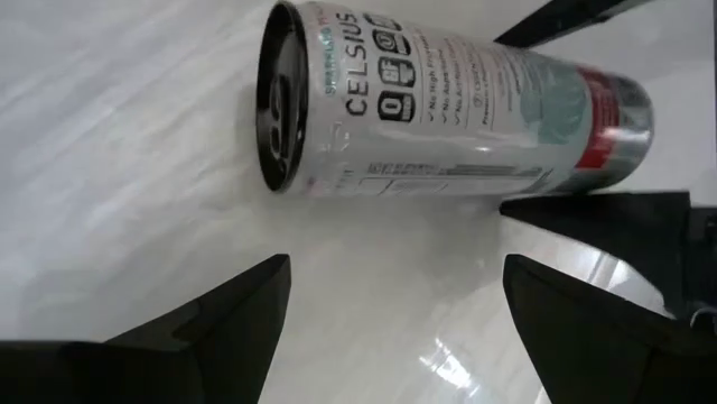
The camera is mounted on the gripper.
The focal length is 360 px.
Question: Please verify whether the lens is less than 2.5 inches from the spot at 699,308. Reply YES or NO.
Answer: NO.

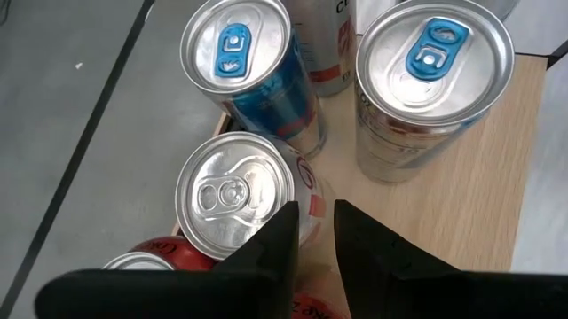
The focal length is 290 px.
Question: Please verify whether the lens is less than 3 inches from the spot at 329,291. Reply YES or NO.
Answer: NO.

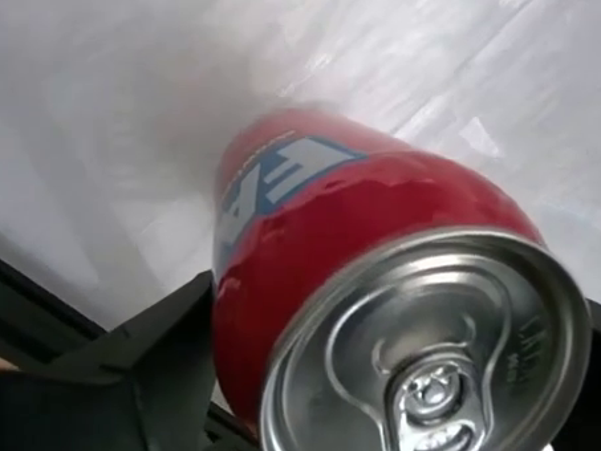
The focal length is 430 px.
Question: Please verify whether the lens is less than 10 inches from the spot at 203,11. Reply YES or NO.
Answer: YES.

